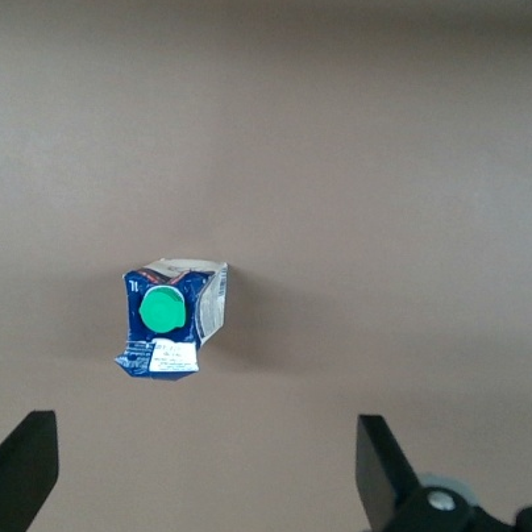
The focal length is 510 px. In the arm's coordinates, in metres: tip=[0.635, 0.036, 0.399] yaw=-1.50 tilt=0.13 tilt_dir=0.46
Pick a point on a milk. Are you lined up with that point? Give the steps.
Milk: at (170, 318)
Going straight down, the gripper lands at: (251, 297)
Error right in the picture ≈ -0.052 m
Error up in the picture ≈ 0.007 m (measured in the arm's xy plane; from this camera angle, the point appears below the landing spot)
Picture right, in the arm's axes = (cos(yaw), sin(yaw)) = (cos(-1.50), sin(-1.50)) = (0.071, -0.997)
Picture up, in the arm's axes = (-sin(yaw), cos(yaw)) = (0.997, 0.071)
Move = error right × picture right + error up × picture up = -0.052 × (0.071, -0.997) + 0.007 × (0.997, 0.071) = (0.003, 0.052) m
Goal = tip + move = (0.635, 0.036) + (0.003, 0.052) = (0.638, 0.088) m
Distance to move = √(0.003² + 0.052²) = 0.052 m
Lined up (within 0.02 m)? 0.052 ≥ 0.02, so no
